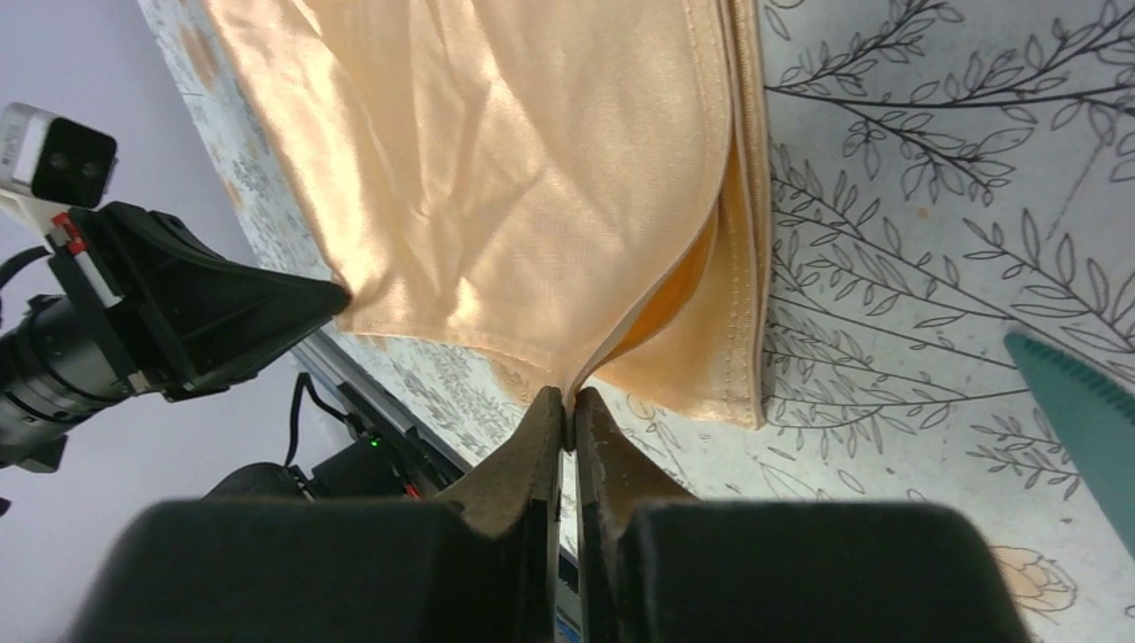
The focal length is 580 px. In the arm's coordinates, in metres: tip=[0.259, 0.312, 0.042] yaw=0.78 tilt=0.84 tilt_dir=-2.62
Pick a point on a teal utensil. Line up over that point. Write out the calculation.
Teal utensil: pixel (1086, 405)
Where the gripper would land: (626, 361)
Error right in the image ≈ 0.087 m
Error up in the image ≈ 0.038 m (measured parallel to the ground, though from here the point appears below the landing spot)
Image right, in the arm's axes = (cos(yaw), sin(yaw)) = (cos(0.78), sin(0.78)) = (0.711, 0.703)
Image up, in the arm's axes = (-sin(yaw), cos(yaw)) = (-0.703, 0.711)
Move = error right × image right + error up × image up = 0.087 × (0.711, 0.703) + 0.038 × (-0.703, 0.711) = (0.035, 0.088) m
Target = tip + move = (0.259, 0.312) + (0.035, 0.088) = (0.294, 0.400) m
Length of the move = √(0.035² + 0.088²) = 0.095 m
Already lined up (within 0.02 m)? 0.095 ≥ 0.02, so no
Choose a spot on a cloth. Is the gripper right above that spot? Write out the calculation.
Cloth: pixel (518, 141)
Where the gripper would land: (626, 361)
Error right in the image ≈ -0.057 m
Error up in the image ≈ 0.044 m
Image right, in the arm's axes = (cos(yaw), sin(yaw)) = (cos(0.78), sin(0.78)) = (0.711, 0.703)
Image up, in the arm's axes = (-sin(yaw), cos(yaw)) = (-0.703, 0.711)
Move = error right × image right + error up × image up = -0.057 × (0.711, 0.703) + 0.044 × (-0.703, 0.711) = (-0.071, -0.009) m
Target = tip + move = (0.259, 0.312) + (-0.071, -0.009) = (0.188, 0.303) m
Length of the move = √((-0.071)² + (-0.009)²) = 0.072 m
Lined up (within 0.02 m)? 0.072 ≥ 0.02, so no
